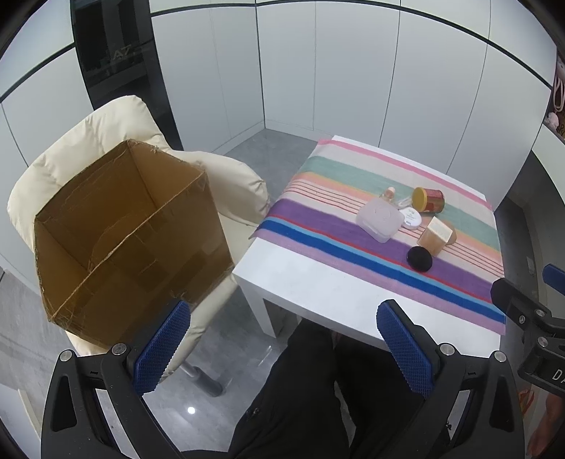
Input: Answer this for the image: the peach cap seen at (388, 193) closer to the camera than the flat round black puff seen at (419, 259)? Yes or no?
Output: no
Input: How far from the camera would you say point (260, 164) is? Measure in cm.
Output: 134.5
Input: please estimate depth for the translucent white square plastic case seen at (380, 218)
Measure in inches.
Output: 15.7
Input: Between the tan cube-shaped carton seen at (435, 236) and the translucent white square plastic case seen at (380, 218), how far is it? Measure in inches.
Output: 4.5
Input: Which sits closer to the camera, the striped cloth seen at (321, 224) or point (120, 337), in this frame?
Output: point (120, 337)
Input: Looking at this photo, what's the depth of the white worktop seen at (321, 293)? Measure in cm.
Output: 33.8
